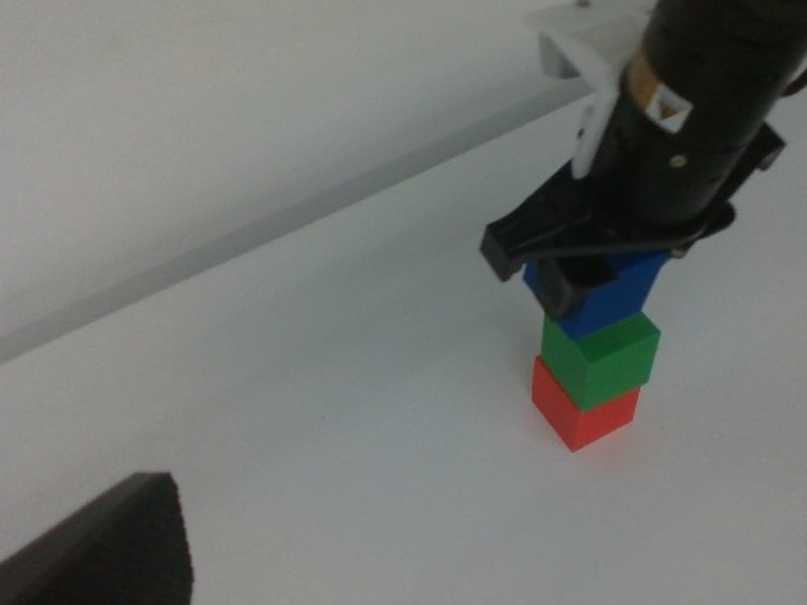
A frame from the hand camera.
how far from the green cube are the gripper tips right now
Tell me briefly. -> Approximately 34.0 cm.
